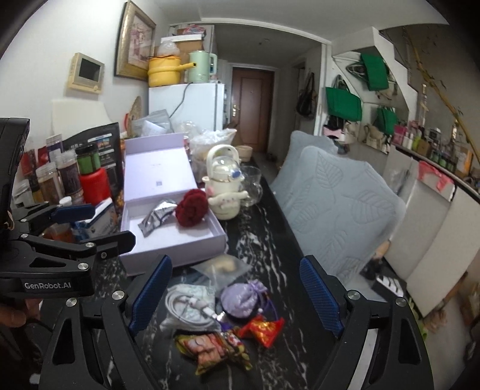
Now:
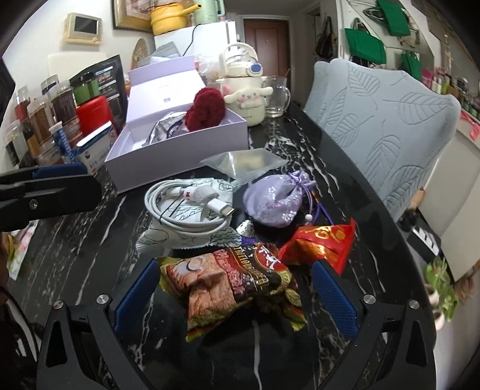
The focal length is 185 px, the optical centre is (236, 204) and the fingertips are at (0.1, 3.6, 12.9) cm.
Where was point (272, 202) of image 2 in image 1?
[238, 305]
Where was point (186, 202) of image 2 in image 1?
[190, 306]
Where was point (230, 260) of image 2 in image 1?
[216, 340]
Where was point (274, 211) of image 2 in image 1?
[239, 310]
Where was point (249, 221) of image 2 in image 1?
[224, 313]
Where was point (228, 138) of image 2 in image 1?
[211, 247]
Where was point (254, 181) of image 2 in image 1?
[228, 285]
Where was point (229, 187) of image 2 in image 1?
[212, 292]
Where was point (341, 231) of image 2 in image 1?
[273, 325]
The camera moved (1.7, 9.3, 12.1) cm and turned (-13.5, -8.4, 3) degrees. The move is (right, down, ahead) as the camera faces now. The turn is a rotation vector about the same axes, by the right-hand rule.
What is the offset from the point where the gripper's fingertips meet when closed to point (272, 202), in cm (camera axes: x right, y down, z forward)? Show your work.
Same point in image 1: (238, 305)
Lens distortion: too large to triangulate
Depth ~ 16.4 cm
Right of the camera = (x - centre x) * depth / focal length = (272 - 236) * 16.4 / 185 = 3.2 cm
Down from the camera = (y - centre y) * depth / focal length = (202 - 204) * 16.4 / 185 = -0.2 cm
From the fingertips = (right, down, depth) - fingertips = (3.2, -0.2, 16.4) - (0.1, 3.6, 12.9) = (3.1, -3.8, 3.5) cm
Is that point where the fingertips would close? no
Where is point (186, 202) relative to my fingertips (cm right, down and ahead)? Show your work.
Same point in image 1: (190, 306)
Lens distortion: too large to triangulate
Depth ~ 14.6 cm
Right of the camera = (x - centre x) * depth / focal length = (186 - 236) * 14.6 / 185 = -3.9 cm
Down from the camera = (y - centre y) * depth / focal length = (202 - 204) * 14.6 / 185 = -0.2 cm
From the fingertips = (right, down, depth) - fingertips = (-3.9, -0.2, 14.6) - (0.1, 3.6, 12.9) = (-4.0, -3.8, 1.7) cm
Is that point where the fingertips would close? no
